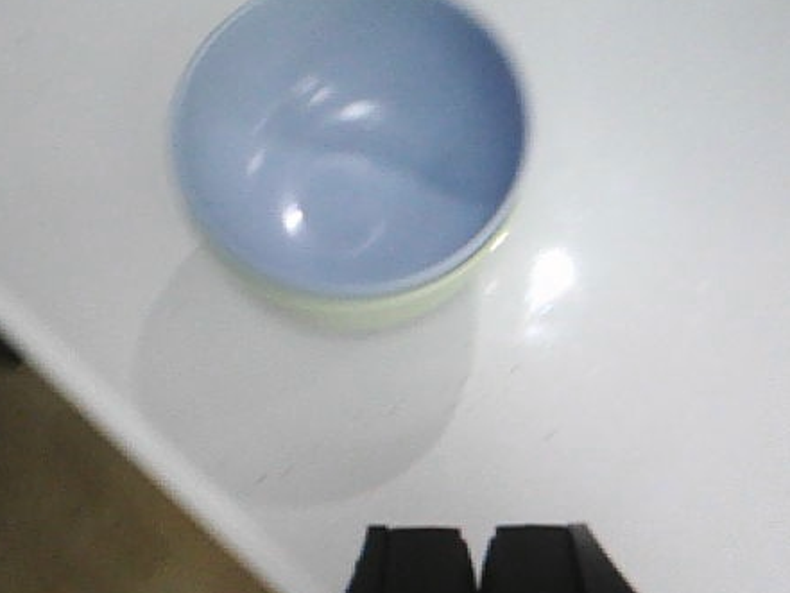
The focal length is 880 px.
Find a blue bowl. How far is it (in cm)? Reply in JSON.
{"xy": [350, 124], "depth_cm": 39.3}
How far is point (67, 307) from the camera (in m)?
0.38
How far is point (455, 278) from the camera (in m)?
0.33
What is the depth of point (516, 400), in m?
0.37
